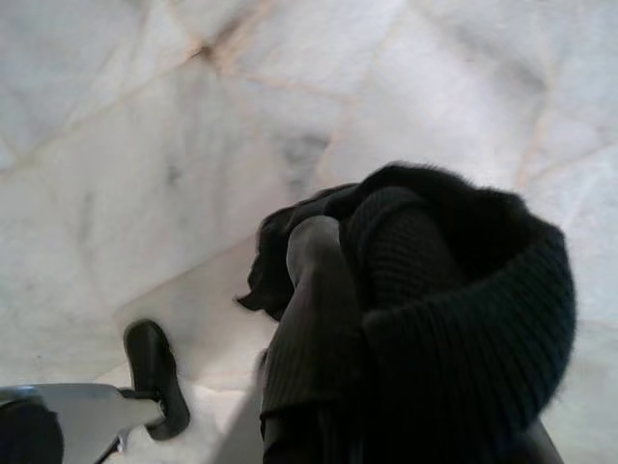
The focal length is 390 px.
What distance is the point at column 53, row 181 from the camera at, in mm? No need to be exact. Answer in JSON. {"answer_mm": 681}
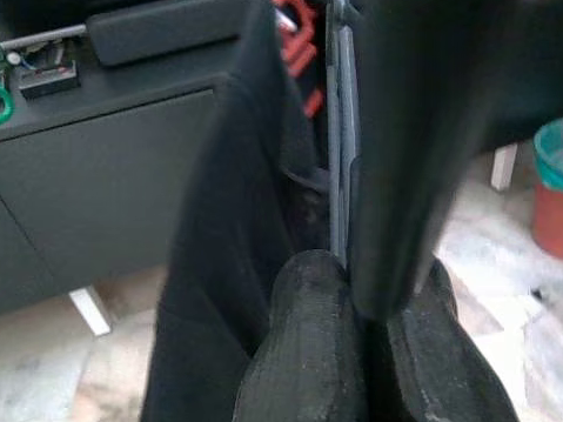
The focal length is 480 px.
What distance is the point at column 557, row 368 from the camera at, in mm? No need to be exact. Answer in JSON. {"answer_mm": 884}
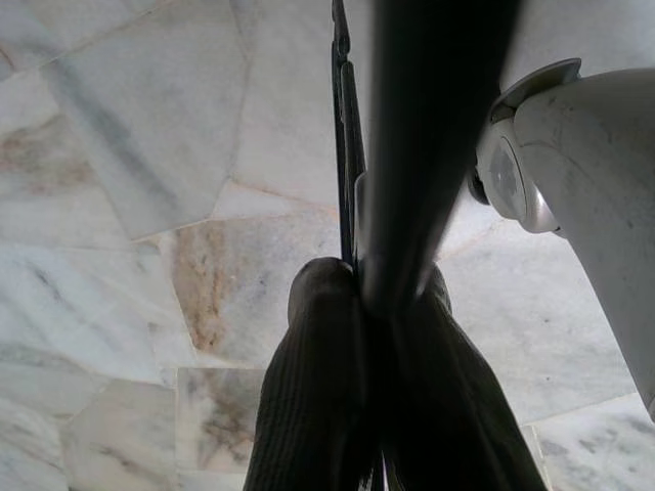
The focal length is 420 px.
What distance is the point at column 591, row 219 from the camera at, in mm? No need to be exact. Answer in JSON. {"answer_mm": 167}
